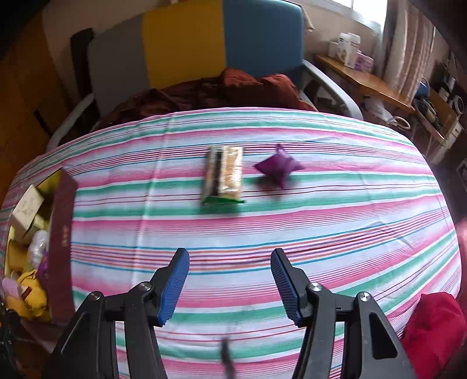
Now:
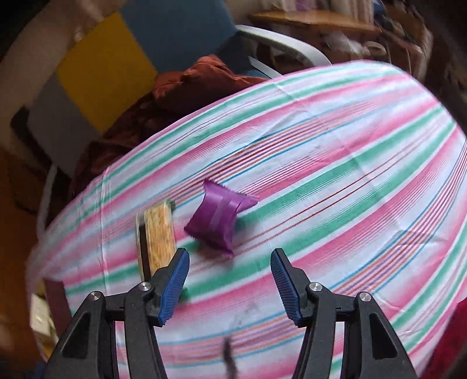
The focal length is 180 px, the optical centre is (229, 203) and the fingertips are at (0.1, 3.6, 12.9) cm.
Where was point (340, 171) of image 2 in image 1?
[350, 176]
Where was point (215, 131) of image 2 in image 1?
[281, 125]
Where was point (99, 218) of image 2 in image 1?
[161, 140]
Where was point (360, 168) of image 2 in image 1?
[363, 180]
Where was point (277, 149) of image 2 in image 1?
[317, 150]
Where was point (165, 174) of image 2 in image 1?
[239, 133]
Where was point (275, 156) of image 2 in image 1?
[314, 154]
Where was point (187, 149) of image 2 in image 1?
[259, 126]
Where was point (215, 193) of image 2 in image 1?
[283, 153]
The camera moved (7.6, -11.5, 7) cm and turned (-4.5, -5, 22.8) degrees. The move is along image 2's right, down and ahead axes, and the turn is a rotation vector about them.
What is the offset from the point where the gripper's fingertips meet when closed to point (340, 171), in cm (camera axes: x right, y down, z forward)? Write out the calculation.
Match in image 1: (350, 176)
Lens distortion: too large to triangulate
Depth ≈ 16.6 cm
Right of the camera ≈ 12.1 cm
Down from the camera ≈ -3.5 cm
Offset = (right, down, depth) - fingertips = (12.1, -3.5, 16.6) - (0.1, 3.6, 12.9) = (12.0, -7.1, 3.7) cm
Between the fingers? no
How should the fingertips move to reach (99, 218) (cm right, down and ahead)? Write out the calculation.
Match in image 1: (161, 140)
Lens distortion: too large to triangulate
Depth ≈ 24.7 cm
Right of the camera ≈ -22.2 cm
Down from the camera ≈ 2.6 cm
Offset = (right, down, depth) - fingertips = (-22.2, 2.6, 24.7) - (0.1, 3.6, 12.9) = (-22.3, -1.0, 11.8) cm
Between the fingers? no
